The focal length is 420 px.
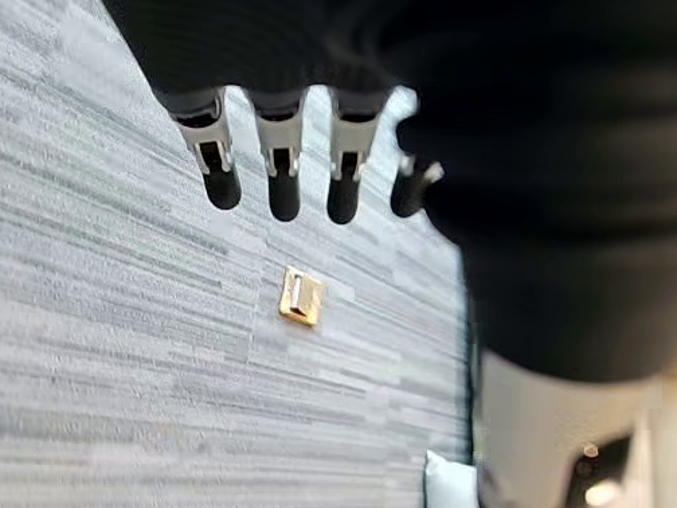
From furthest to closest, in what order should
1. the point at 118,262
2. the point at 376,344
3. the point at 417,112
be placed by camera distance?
the point at 376,344, the point at 118,262, the point at 417,112

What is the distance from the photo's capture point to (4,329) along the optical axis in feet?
1.671

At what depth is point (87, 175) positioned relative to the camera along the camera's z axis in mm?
609

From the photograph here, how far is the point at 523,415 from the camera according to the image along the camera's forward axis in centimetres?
7.7

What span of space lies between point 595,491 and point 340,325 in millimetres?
848

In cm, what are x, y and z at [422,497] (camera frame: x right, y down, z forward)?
(21.4, 62.2, 102.9)

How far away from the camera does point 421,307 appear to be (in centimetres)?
115.1

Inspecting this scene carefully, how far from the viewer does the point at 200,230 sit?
2.369ft

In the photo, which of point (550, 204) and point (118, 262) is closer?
point (550, 204)

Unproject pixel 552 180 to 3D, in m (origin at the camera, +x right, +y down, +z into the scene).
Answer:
(0.029, -0.010, 0.057)

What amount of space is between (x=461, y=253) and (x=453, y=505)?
118.8 centimetres

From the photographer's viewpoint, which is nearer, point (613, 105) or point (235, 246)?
point (613, 105)

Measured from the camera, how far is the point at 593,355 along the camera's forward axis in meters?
0.063

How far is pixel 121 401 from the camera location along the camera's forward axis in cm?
58.5

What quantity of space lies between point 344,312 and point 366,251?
6.68 inches

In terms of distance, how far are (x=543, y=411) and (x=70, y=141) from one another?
2.260ft

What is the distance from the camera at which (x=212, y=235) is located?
738 millimetres

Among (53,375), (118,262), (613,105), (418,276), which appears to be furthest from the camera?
(418,276)

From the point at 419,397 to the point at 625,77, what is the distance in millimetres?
1121

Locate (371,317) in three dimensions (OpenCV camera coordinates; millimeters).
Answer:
(80, 155, 1000)

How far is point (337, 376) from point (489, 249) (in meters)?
0.869

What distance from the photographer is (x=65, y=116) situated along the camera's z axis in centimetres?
60.3

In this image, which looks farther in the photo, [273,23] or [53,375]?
[53,375]
